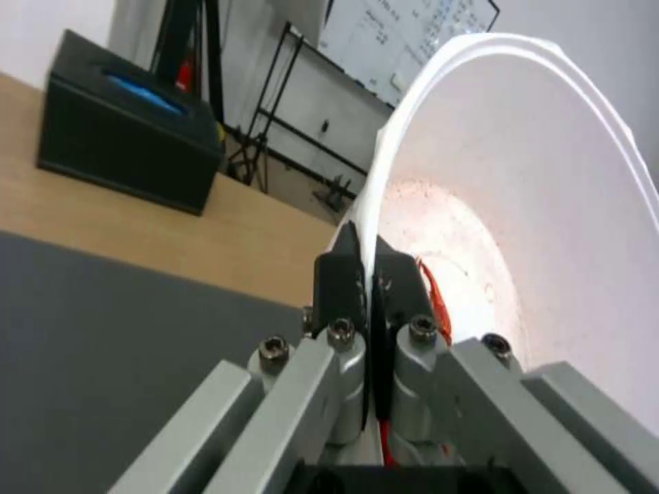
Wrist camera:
From the camera's point of view, is the spot at pixel column 250, row 98 or the black box seen at column 126, row 162 farther away? Use a full sentence. If it isn't there, say "none".
Between the spot at pixel column 250, row 98 and the black box seen at column 126, row 162, the one that lies farther from the camera is the spot at pixel column 250, row 98.
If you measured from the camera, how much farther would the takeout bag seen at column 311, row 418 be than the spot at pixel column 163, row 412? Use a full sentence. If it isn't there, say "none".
none
